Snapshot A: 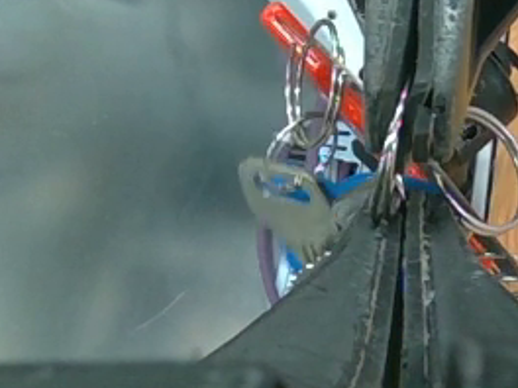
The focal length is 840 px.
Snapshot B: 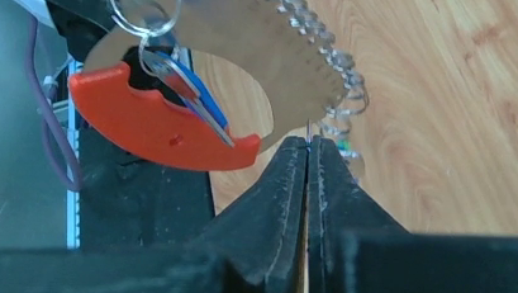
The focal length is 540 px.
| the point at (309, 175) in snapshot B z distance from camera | 117 millimetres. |
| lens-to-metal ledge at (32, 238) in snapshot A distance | 619 millimetres. |
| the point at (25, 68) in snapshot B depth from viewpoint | 579 millimetres. |
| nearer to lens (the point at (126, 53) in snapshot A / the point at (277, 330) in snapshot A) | The point at (277, 330) in snapshot A. |
